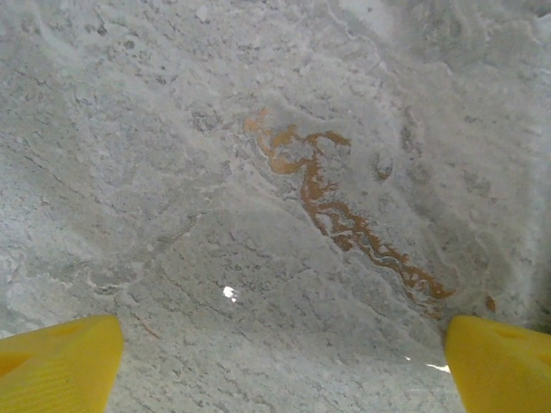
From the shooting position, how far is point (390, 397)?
0.098 metres

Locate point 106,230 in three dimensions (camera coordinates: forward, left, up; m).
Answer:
(0.100, 0.050, -0.007)

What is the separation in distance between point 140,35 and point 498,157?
96 millimetres

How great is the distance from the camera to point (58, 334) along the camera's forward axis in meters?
0.078

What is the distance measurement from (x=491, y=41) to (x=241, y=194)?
0.232 ft

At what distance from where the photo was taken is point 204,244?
9.7 cm

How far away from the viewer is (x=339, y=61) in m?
0.083

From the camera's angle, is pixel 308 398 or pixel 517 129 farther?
pixel 308 398

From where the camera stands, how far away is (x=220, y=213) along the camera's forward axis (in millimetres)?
94

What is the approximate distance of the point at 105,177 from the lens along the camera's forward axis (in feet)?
0.317

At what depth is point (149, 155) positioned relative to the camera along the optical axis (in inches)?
3.69

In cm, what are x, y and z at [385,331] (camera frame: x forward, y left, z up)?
(9.5, -3.1, -3.5)

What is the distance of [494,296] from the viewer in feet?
0.292

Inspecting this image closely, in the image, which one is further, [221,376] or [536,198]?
[221,376]

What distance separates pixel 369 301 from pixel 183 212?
57 millimetres

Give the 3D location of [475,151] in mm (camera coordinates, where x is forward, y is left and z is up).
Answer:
(83, -49, 13)

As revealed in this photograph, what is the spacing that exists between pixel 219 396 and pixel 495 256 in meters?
0.090

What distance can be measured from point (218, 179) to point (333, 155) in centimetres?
3.1

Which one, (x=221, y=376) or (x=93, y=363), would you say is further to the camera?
(x=221, y=376)

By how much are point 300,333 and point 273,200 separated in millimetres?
40

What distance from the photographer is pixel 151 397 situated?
0.357 feet
